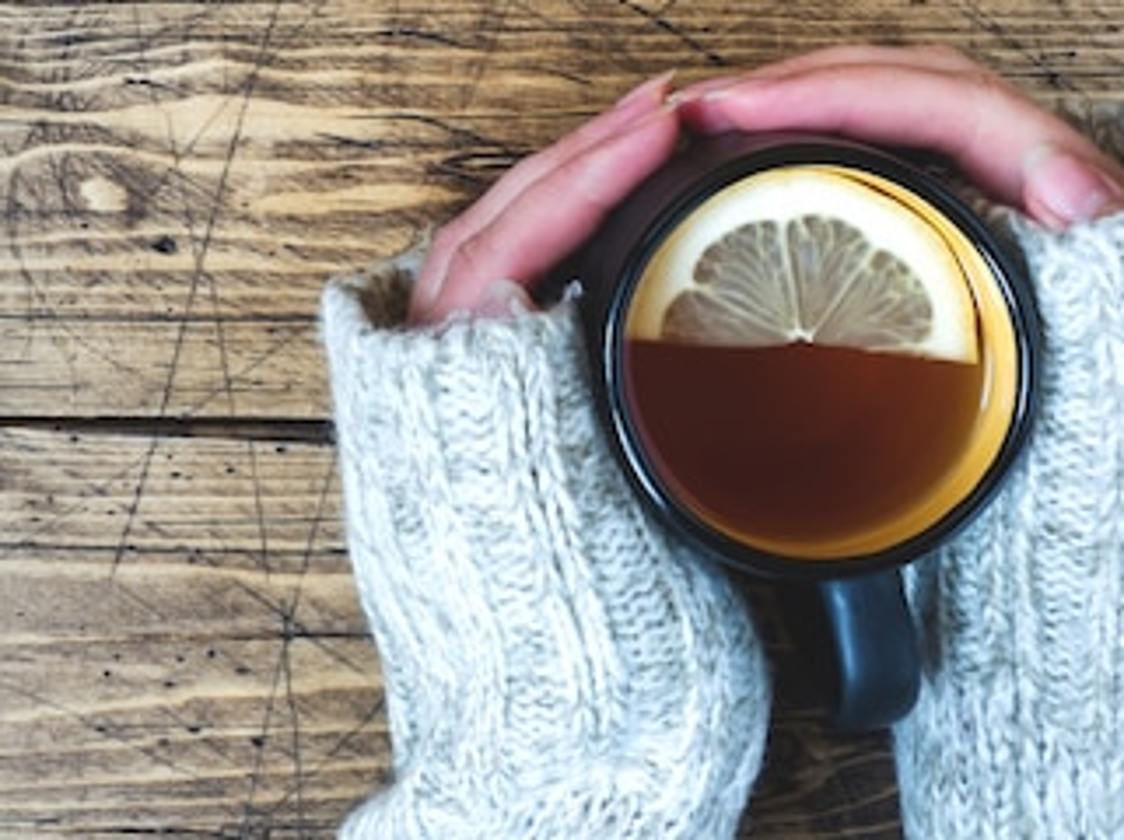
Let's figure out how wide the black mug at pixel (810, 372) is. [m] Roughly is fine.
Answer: Probably around 0.08 metres.
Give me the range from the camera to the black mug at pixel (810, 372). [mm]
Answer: The camera is 561 millimetres from the black mug at pixel (810, 372).
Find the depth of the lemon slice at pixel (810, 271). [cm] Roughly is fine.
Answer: It's roughly 55 centimetres from the lens.
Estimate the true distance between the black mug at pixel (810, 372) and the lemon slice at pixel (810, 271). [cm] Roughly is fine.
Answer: That's roughly 2 centimetres.
